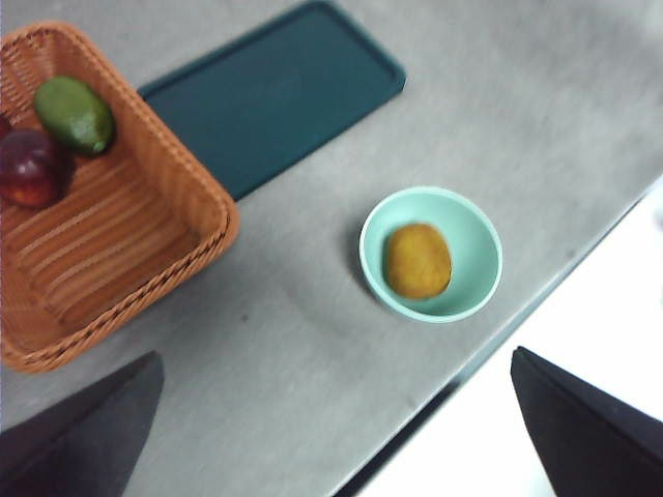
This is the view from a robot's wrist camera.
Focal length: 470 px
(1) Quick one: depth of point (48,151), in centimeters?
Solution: Approx. 39.1 centimeters.
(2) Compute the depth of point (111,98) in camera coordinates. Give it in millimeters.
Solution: Approx. 429 millimeters.
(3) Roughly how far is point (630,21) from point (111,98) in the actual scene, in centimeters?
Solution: Approx. 64.2 centimeters.
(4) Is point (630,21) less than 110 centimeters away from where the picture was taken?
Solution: Yep.
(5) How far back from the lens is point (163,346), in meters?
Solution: Approx. 0.395 meters.
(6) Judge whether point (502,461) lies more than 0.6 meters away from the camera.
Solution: Nope.
